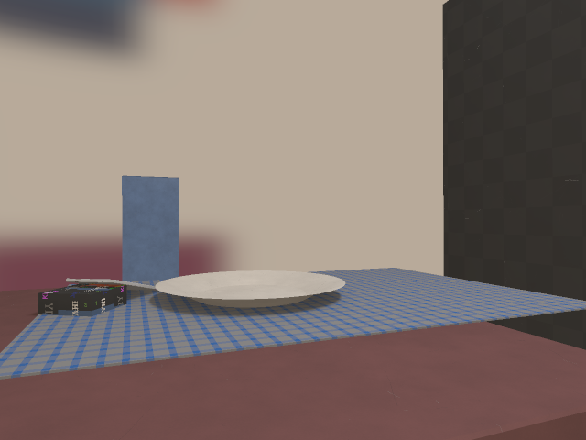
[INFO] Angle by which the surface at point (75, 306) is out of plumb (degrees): 0°
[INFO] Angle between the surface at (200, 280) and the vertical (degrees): 73°
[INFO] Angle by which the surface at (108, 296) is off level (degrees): 90°
